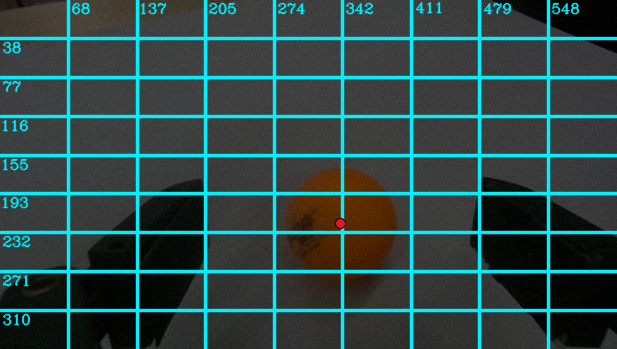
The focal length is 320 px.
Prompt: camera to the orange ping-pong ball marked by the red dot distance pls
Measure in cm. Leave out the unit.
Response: 9.8

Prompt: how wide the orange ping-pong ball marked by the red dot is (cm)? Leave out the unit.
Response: 3.7

